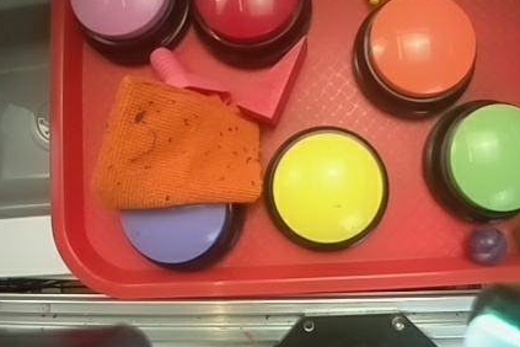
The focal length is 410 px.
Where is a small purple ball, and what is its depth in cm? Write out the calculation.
Position in the image: (486, 244)
Edges: (467, 246), (507, 246)
Apparent size = 507 - 467 = 40 px
True size ~ 2.8 cm
Distance from the camera = focal length * true size / apparent size = 410 * 2.8 / 40 = 28.7 cm
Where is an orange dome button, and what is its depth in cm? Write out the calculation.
Position in the image: (421, 43)
Edges: (373, 76), (469, 19)
Apparent size = sqrt((469 - 373)**2 + (76 - 19)**2) = 112 px
True size ~ 7.8 cm
Distance from the camera = focal length * true size / apparent size = 410 * 7.8 / 112 = 28.6 cm
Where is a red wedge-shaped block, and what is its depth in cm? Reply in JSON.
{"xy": [274, 89], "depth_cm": 28.7}
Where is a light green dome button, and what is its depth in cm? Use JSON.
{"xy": [498, 159], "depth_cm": 27.3}
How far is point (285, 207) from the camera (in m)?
0.28
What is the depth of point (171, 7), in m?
0.29
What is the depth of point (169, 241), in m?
0.28
